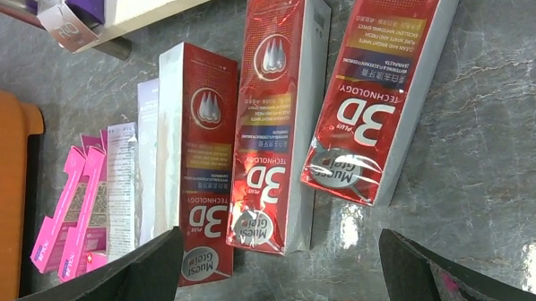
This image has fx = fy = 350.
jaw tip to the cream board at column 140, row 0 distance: 27.1 centimeters
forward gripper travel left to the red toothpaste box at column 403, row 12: 13.9 centimeters
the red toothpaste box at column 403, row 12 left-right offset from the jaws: Right 7.6 centimeters
